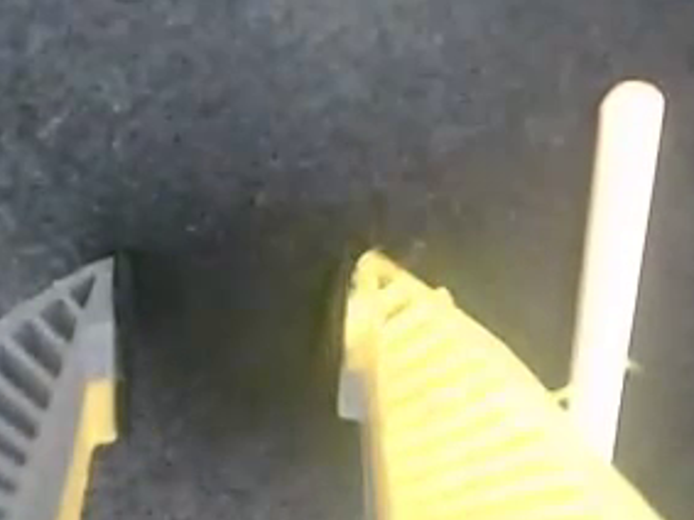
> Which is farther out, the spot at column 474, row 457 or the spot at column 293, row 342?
the spot at column 293, row 342
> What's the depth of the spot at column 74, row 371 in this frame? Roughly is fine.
0.10 meters
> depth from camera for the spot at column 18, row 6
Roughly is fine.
0.09 meters
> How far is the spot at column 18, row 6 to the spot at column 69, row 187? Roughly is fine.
0.02 meters
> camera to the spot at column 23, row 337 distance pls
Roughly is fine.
0.10 meters
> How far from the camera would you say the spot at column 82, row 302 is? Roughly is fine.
0.10 meters
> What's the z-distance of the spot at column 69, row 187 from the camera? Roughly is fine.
0.10 meters
